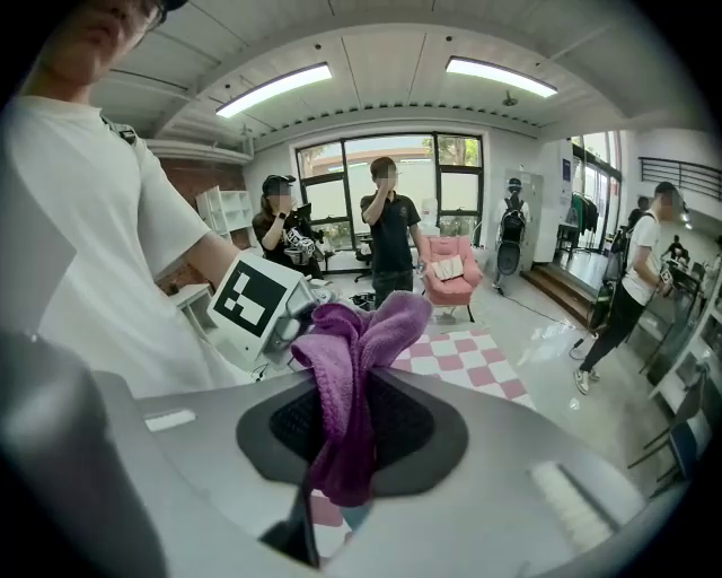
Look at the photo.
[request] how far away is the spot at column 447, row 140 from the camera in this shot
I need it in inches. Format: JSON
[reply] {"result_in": 94.5}
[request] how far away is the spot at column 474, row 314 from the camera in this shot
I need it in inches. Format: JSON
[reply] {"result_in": 72.0}
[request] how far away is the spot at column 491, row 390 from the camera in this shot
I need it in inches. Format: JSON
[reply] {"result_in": 15.1}
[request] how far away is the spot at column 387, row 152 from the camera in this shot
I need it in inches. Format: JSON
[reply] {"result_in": 106.3}
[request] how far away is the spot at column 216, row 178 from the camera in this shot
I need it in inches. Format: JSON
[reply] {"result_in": 88.4}
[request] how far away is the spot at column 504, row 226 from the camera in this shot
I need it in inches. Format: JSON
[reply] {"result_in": 69.3}
